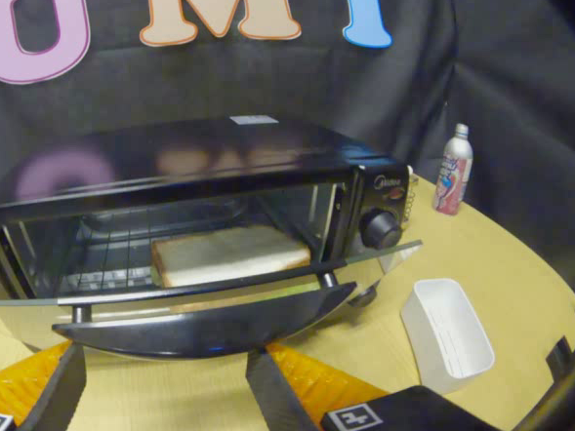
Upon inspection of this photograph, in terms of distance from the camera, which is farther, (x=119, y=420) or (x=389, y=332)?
(x=389, y=332)

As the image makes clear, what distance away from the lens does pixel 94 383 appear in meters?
0.200

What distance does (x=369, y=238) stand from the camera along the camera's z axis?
241mm

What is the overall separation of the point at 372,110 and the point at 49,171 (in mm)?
794

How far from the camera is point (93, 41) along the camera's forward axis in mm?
444

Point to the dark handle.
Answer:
(206, 331)

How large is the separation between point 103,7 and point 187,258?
0.587m

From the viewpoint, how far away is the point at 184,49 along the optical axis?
531 millimetres

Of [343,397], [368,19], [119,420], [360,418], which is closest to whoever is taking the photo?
[360,418]

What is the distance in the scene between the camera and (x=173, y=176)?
0.571ft

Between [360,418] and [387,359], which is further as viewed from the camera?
[387,359]

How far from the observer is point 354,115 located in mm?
787

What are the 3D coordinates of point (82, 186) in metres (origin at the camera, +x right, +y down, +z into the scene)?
(-0.115, -0.020, 0.154)

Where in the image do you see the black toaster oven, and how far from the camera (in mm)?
[191, 196], 172 mm

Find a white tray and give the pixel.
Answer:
(447, 333)

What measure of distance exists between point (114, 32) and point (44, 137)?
295 mm

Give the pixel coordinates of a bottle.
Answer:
(453, 170)

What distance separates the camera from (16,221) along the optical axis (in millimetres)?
131

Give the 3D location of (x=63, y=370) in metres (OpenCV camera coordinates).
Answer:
(-0.077, 0.069, 0.085)

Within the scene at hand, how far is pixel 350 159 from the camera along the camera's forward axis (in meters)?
0.228

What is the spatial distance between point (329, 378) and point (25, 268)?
0.201m
